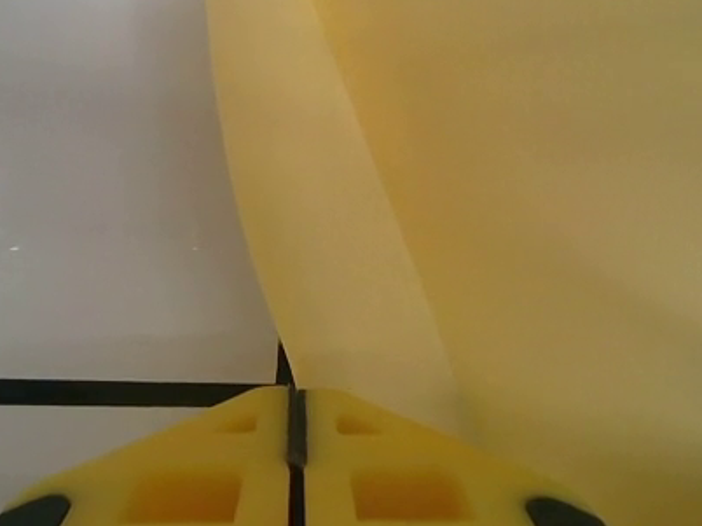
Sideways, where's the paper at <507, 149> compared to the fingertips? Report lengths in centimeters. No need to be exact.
4 centimeters to the right

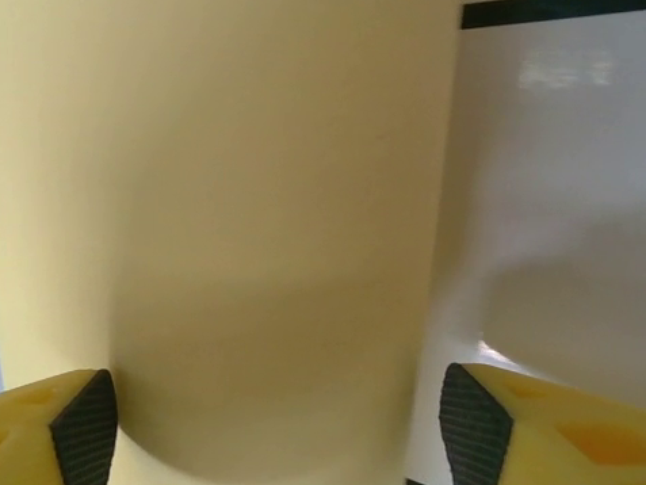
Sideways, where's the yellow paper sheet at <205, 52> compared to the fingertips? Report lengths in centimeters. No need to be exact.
1 centimeter to the left

